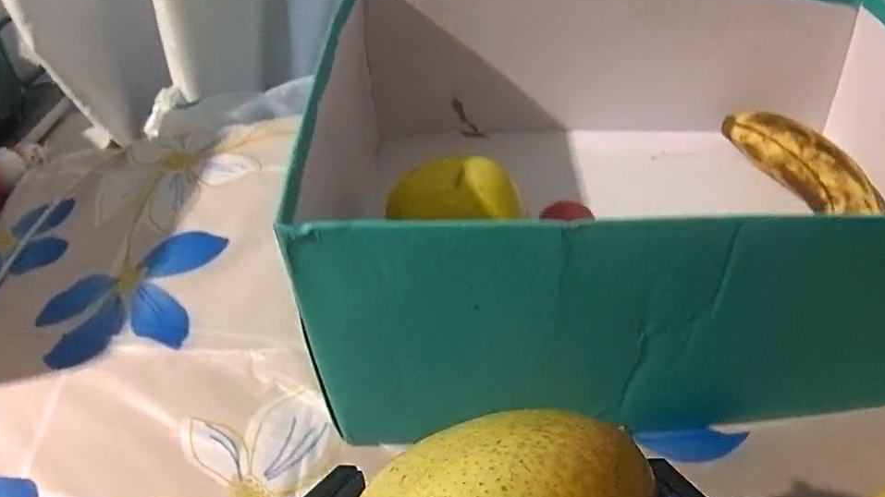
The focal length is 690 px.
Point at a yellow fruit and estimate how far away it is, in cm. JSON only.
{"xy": [454, 190], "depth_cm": 27.3}
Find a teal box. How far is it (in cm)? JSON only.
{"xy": [667, 309], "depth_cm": 20.5}
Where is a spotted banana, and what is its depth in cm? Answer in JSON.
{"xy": [810, 163], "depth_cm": 33.0}
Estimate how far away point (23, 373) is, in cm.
27.9
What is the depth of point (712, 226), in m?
0.181
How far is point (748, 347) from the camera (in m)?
0.223
